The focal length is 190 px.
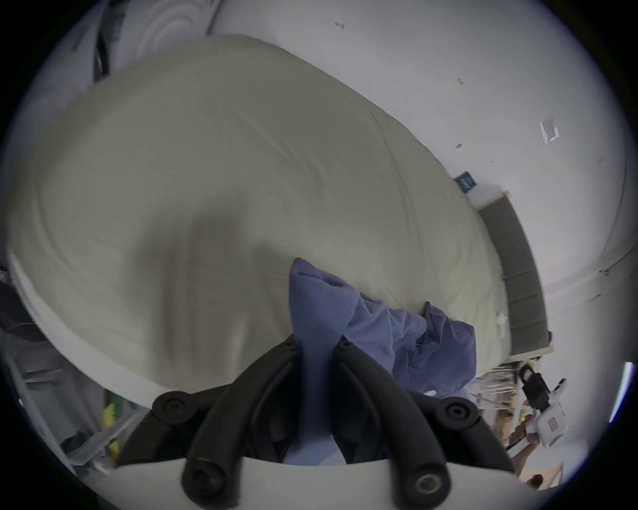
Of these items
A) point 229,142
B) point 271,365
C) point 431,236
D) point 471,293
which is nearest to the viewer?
point 271,365

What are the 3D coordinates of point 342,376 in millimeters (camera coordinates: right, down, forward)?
(10, 55, 74)

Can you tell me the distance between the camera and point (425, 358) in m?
0.239

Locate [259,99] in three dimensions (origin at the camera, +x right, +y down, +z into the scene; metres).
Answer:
(-0.118, -0.309, 0.276)

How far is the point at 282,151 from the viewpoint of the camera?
0.832 feet

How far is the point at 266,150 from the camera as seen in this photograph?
239mm

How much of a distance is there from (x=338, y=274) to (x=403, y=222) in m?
0.212

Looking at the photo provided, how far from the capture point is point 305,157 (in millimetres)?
273

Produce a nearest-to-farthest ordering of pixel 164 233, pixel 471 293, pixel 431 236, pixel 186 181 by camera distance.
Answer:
pixel 164 233, pixel 186 181, pixel 431 236, pixel 471 293

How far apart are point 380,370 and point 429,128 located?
4.189ft

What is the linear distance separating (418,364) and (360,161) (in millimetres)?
392

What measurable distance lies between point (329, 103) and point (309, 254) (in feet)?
1.546

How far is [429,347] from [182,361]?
0.326 metres

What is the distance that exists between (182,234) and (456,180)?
1.574 metres

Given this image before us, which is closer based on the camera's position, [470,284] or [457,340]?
[457,340]

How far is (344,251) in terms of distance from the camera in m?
0.247

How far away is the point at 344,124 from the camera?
0.393m

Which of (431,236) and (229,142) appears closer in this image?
(229,142)

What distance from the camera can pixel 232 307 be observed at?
16.0 cm

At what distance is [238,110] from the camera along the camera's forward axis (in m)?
0.239

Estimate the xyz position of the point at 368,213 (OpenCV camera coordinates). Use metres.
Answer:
(0.081, -0.070, 0.302)

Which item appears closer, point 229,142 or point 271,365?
point 271,365

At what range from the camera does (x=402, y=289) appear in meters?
0.283
